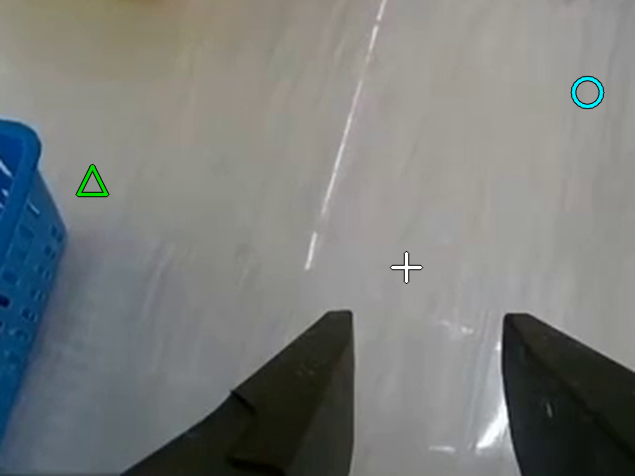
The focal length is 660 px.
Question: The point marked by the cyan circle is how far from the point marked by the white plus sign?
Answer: approximately 10.2 cm

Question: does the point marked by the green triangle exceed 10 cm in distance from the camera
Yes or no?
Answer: yes

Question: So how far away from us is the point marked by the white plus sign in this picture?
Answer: approximately 23.6 cm

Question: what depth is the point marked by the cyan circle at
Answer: approximately 25.2 cm

